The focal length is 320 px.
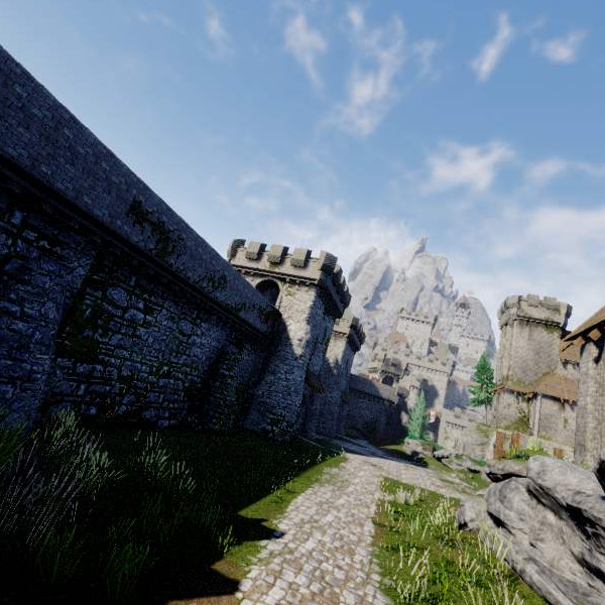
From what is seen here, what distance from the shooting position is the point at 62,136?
10.5m

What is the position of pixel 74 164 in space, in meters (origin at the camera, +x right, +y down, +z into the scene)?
(-7.81, -4.70, 10.96)

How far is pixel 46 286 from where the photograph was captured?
10.7 meters

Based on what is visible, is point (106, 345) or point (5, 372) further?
point (106, 345)

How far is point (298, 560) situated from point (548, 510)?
8.22 metres

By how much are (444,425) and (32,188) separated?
3192 inches

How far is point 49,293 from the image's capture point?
35.4ft

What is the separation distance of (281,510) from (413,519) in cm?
676

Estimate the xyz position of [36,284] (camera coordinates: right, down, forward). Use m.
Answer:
(-8.71, -0.57, 10.52)

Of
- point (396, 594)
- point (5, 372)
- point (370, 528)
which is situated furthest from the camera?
point (370, 528)

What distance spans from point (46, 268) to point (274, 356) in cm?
2002

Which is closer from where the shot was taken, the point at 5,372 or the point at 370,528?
the point at 5,372

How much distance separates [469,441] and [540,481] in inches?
1822

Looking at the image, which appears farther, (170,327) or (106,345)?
(170,327)

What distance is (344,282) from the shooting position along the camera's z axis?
35050mm

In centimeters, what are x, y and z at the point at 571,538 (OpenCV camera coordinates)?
(745, 656, 903)

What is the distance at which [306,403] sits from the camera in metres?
33.8

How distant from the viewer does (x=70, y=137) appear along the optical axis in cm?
1068

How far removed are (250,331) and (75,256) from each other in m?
14.5

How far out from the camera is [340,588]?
23.6ft

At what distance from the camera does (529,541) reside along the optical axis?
10.1m

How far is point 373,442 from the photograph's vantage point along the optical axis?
54521mm

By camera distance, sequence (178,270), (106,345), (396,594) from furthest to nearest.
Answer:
(178,270), (106,345), (396,594)
